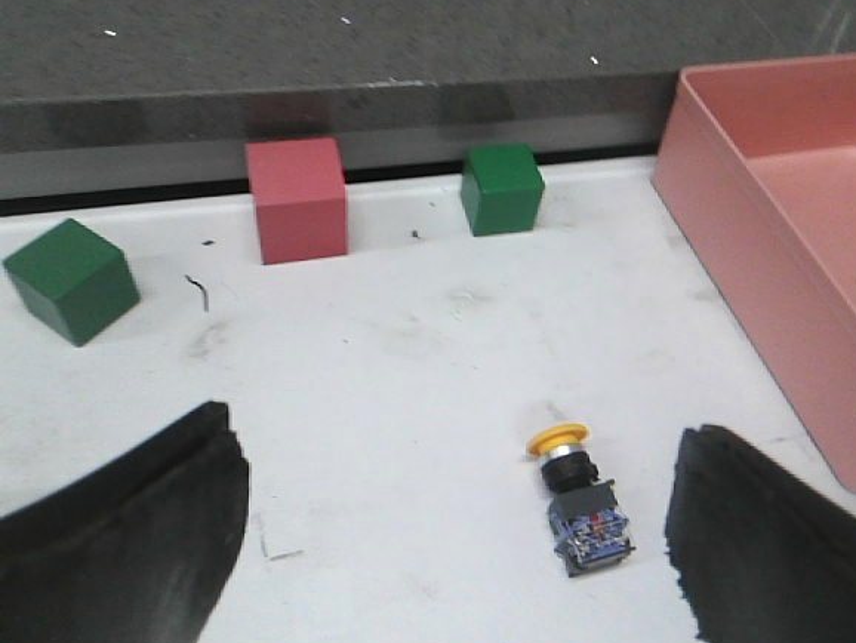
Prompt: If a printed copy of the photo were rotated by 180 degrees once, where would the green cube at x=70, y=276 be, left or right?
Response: Right.

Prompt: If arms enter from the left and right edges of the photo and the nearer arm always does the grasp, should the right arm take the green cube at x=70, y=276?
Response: No.

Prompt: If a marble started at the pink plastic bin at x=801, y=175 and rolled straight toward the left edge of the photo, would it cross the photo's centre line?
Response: Yes.

